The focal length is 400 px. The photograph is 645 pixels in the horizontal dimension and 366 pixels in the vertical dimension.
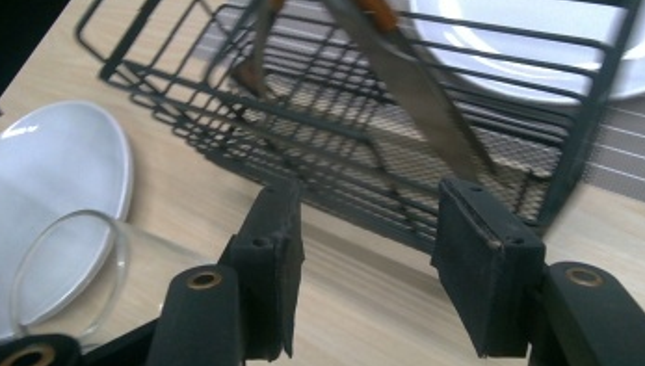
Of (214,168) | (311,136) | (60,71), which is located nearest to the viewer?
(311,136)

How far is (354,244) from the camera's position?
25.6 cm

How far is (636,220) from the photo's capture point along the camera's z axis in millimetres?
207

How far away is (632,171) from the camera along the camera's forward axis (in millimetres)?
215

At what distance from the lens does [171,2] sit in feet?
1.347

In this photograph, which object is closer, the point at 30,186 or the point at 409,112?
the point at 409,112

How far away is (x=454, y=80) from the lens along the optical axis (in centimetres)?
26.5

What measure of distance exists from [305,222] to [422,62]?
142 millimetres

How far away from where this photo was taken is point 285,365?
24.4cm

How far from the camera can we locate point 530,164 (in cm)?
23.4

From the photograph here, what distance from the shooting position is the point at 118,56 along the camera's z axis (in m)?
0.197

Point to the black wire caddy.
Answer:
[376, 116]

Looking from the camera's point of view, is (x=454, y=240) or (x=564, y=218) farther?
(x=564, y=218)

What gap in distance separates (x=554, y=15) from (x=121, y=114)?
1.176 feet

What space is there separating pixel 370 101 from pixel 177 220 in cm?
17.0

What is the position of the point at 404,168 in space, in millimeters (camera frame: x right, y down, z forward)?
(53, -10, 260)

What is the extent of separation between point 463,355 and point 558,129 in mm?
144

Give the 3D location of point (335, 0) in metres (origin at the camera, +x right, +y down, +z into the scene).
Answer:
(0.005, -0.069, 0.152)

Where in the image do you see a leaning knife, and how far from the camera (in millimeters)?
[404, 69], 164 millimeters
